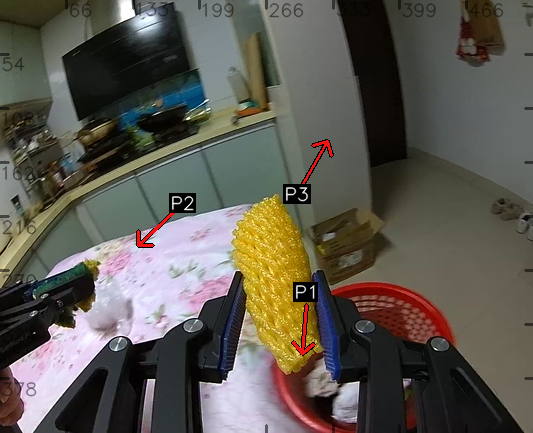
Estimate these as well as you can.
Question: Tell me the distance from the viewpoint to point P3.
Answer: 100.1 centimetres

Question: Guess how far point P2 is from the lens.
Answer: 52.3 centimetres

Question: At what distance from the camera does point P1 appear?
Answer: 8.1 centimetres

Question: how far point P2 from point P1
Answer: 53.8 centimetres

